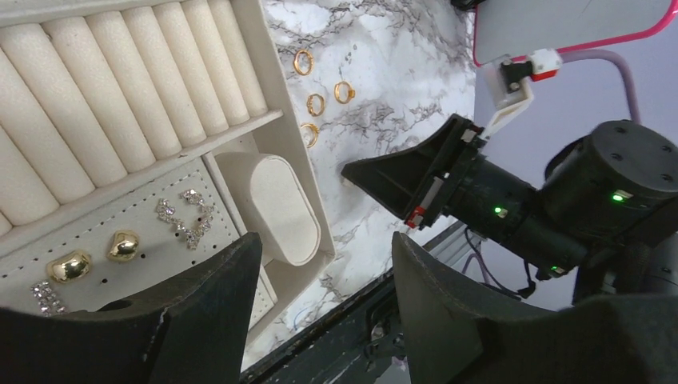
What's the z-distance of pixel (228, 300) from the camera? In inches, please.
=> 4in or so.
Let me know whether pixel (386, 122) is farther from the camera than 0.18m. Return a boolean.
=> true
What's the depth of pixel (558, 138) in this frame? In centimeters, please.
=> Its depth is about 60cm.
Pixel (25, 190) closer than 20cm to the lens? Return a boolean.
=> true
